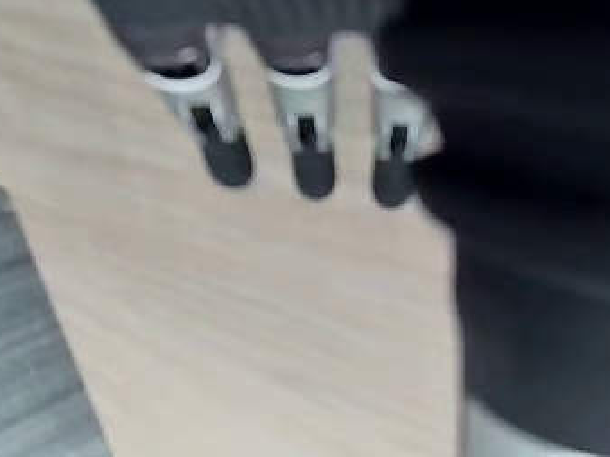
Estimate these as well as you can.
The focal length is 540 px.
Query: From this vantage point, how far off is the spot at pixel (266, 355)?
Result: 40.0 centimetres
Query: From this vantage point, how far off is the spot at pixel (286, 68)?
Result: 14.3 centimetres
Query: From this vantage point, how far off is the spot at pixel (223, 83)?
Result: 15.3 centimetres
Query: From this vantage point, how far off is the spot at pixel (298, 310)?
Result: 35.1 centimetres
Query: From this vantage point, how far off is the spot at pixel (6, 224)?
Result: 69.9 centimetres
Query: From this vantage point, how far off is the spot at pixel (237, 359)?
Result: 43.1 centimetres
